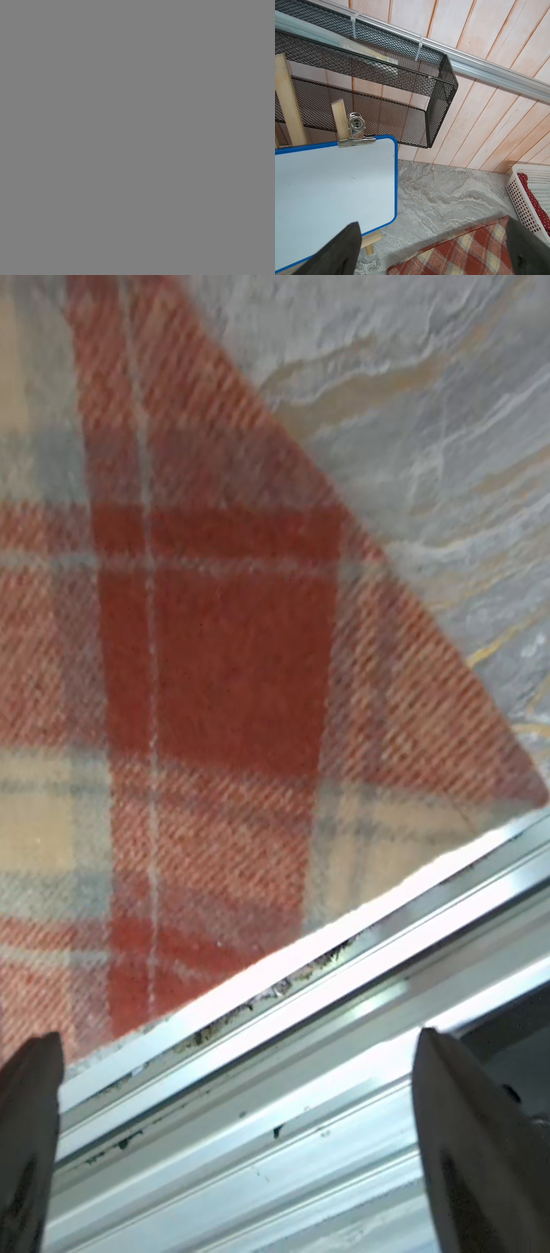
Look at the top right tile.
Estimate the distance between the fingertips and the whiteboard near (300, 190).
22.8 cm
